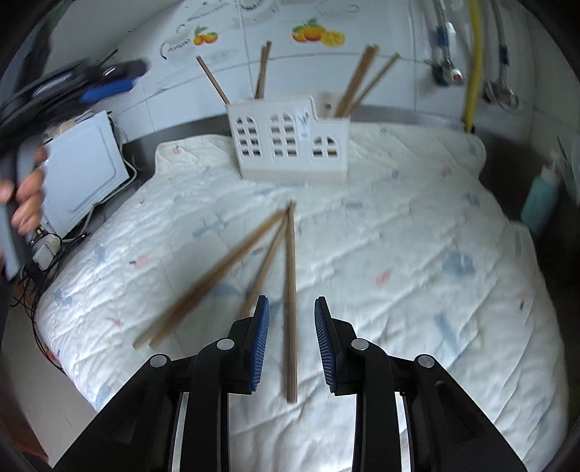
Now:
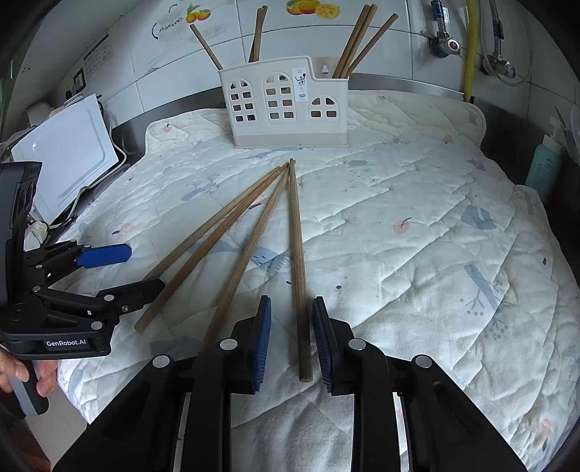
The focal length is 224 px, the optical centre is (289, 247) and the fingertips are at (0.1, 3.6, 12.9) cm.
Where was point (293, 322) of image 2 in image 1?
[283, 360]
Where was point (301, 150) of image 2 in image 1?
[302, 188]
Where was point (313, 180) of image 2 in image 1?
[310, 226]
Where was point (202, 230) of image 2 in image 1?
[212, 272]
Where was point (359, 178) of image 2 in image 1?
[352, 224]
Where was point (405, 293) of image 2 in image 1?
[376, 340]
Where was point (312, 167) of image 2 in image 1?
[311, 210]
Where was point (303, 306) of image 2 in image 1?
[293, 347]
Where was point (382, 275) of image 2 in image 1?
[359, 324]
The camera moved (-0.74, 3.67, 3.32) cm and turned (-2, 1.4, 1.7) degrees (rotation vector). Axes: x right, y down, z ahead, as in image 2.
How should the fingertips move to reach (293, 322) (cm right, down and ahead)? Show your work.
Match in image 1: (283, 360)
Lens distortion: too large to triangulate
Depth by eye: about 12.4 cm
Right of the camera: about 0.2 cm
Down from the camera: about 4.4 cm
Offset = (right, down, depth) - fingertips = (0.2, 4.4, 12.4) - (0.1, 3.6, 12.9) = (0.1, 0.8, -0.5) cm
Between the fingers? yes
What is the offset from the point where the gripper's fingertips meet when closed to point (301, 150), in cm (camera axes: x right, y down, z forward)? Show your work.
Match in image 1: (302, 188)
Lens distortion: too large to triangulate
Depth by eye: about 30.5 cm
Right of the camera: about 1.7 cm
Down from the camera: about -14.1 cm
Offset = (right, down, depth) - fingertips = (1.7, -14.1, 30.5) - (0.1, 3.6, 12.9) = (1.6, -17.7, 17.6) cm
Between the fingers? no
